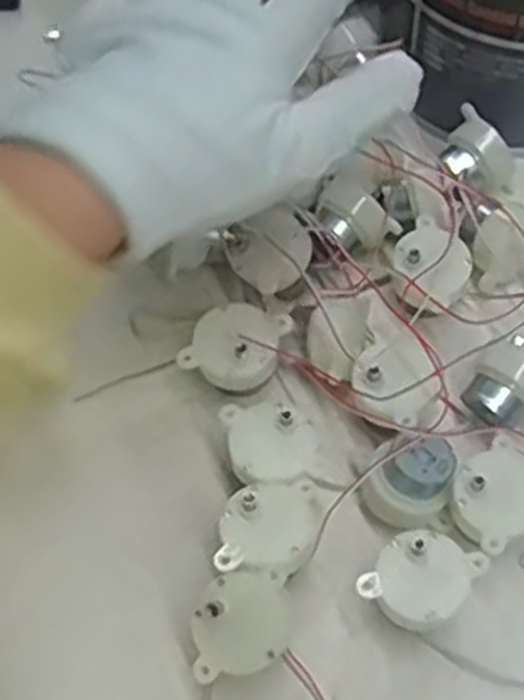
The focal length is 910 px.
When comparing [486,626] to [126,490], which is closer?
[486,626]

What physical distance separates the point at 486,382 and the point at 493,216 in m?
0.08

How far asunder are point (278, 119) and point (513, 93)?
147 mm

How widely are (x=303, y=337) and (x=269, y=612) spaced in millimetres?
111

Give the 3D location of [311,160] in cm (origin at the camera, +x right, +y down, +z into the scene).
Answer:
(1.8, -6.4, 31.4)

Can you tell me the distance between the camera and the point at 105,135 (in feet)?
0.96

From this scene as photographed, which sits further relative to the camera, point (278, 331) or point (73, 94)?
point (278, 331)

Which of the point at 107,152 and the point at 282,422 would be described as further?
the point at 282,422

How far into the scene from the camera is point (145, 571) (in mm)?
327

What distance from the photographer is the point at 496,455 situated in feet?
1.05

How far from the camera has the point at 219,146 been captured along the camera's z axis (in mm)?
295

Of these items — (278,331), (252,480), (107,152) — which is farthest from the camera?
(278,331)

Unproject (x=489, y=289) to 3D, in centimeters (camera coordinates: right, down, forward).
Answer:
(9.6, -2.5, 37.9)

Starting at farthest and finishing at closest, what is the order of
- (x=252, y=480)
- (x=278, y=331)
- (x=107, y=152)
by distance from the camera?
(x=278, y=331) > (x=252, y=480) > (x=107, y=152)

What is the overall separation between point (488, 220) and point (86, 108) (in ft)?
0.55

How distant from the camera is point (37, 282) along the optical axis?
0.924ft

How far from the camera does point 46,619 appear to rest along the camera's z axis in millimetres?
320

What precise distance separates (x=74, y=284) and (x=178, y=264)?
0.09 metres

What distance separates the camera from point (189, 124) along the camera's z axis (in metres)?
0.29

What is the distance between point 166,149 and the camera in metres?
0.29

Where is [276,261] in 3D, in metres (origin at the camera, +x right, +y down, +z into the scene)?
(0.006, -0.035, 0.364)

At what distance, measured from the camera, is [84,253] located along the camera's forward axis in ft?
0.94

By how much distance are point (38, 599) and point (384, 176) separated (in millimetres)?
220
